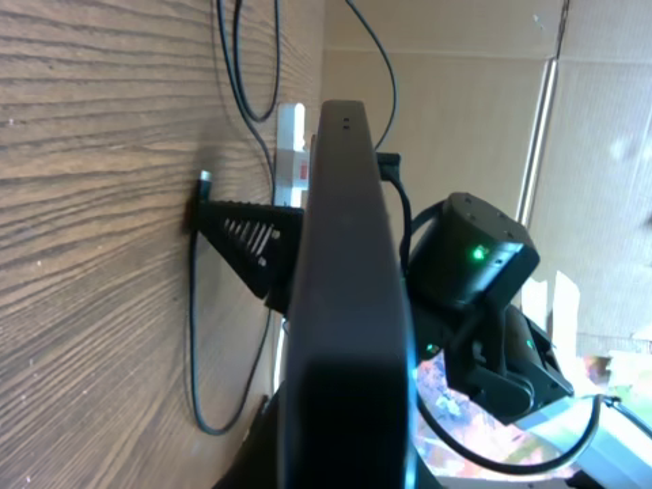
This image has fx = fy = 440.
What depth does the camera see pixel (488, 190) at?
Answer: about 0.916 m
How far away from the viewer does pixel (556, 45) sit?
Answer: about 0.834 m
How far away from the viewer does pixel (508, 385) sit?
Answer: about 0.308 m
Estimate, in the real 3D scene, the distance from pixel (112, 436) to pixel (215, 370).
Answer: about 0.169 m
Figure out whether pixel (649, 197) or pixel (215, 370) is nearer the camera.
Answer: pixel (215, 370)
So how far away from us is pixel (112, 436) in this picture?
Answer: about 0.244 m
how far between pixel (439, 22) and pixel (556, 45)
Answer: about 0.221 m
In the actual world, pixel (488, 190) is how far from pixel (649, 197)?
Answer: about 0.304 m
